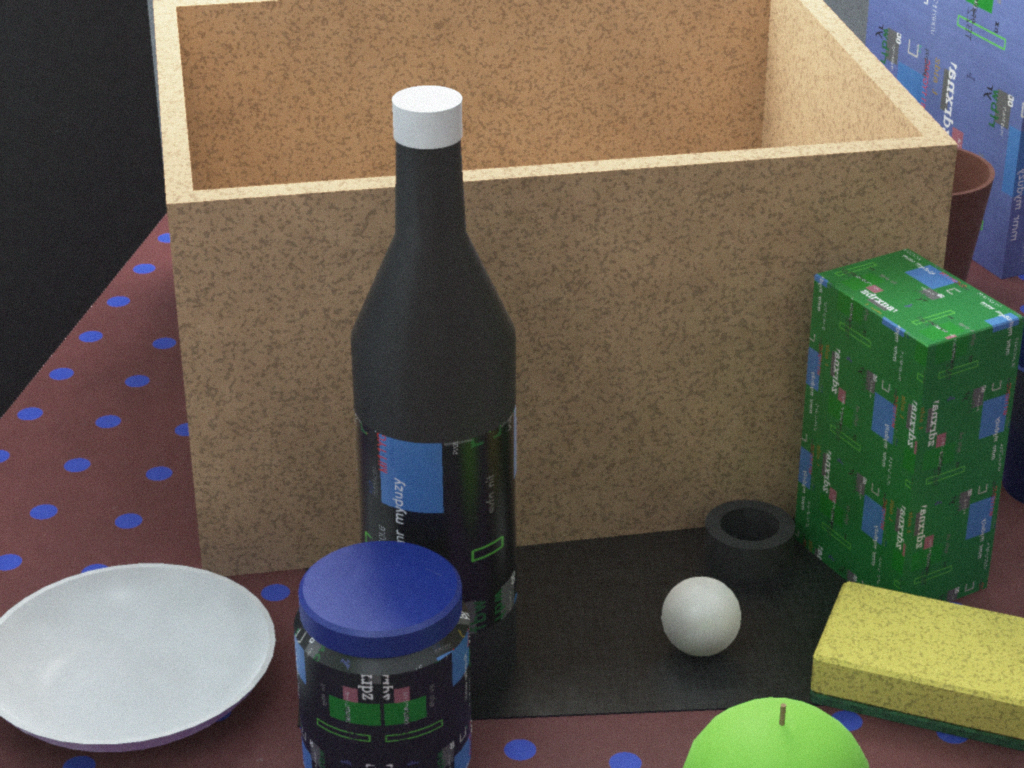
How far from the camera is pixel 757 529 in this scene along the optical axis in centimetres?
110.3

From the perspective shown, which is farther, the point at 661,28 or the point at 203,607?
the point at 661,28

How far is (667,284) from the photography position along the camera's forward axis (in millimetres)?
1035

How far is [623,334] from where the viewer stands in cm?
104.5

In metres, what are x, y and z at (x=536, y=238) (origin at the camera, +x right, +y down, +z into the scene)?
(0.012, -0.073, 1.009)

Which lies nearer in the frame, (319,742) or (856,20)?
(319,742)

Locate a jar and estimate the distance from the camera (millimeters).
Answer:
(383, 660), 873 millimeters

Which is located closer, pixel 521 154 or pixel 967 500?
pixel 967 500

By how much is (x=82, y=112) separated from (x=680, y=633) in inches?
38.30

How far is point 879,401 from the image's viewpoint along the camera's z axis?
1.002m

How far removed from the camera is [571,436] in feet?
3.513

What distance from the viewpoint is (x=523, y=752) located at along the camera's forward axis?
0.952 meters

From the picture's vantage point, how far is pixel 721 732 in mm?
856

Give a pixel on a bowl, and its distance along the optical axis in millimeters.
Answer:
[131,656], 1011 millimeters

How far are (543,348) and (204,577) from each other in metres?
0.211

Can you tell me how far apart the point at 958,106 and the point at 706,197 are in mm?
435

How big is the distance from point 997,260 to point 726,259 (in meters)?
0.411

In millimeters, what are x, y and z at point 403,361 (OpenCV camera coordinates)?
(-48, -10, 890)

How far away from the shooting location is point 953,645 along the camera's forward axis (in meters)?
0.974
